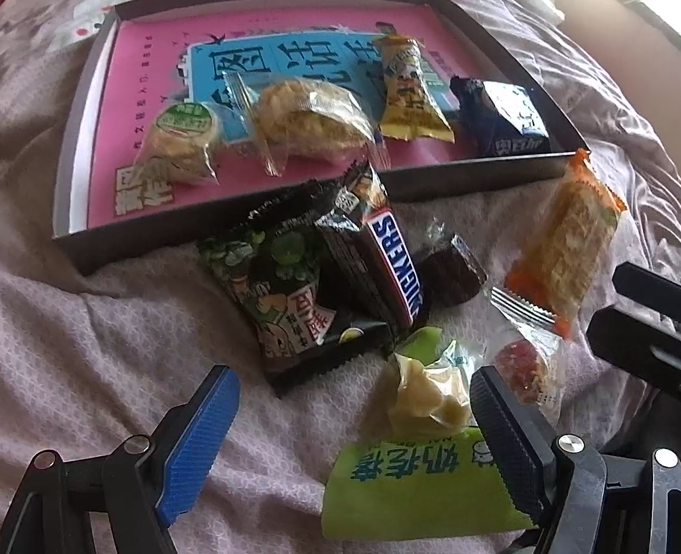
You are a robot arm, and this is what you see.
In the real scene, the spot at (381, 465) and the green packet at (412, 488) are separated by 1.4 centimetres, point to point.
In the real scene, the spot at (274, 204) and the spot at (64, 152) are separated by 10.4 centimetres, point to point.
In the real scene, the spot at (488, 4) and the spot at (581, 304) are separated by 47.3 centimetres, point to point.
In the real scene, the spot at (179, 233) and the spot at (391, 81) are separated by 14.9 centimetres, point to point.
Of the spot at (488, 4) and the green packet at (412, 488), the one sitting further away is the spot at (488, 4).
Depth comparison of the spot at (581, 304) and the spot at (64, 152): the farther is the spot at (581, 304).
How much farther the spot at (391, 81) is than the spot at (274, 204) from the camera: 6.1 centimetres.
